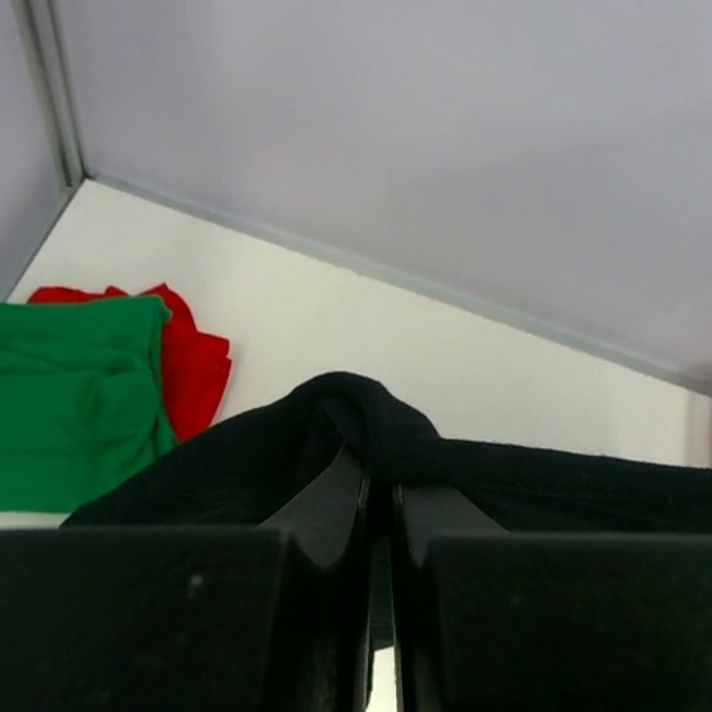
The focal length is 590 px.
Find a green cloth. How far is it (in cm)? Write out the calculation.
Position in the image: (51, 416)
Edge pixels: (43, 305), (54, 511)
Size in the image = √((54 - 43)² + (511 - 305)²) = 206 px
Actual size ≈ 20.7 cm
Depth = focal length · actual size / size in the image = 590 · 20.7 / 206 = 59.3 cm
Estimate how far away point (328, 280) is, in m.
0.779
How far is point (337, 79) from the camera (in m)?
0.581
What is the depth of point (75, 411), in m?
0.550
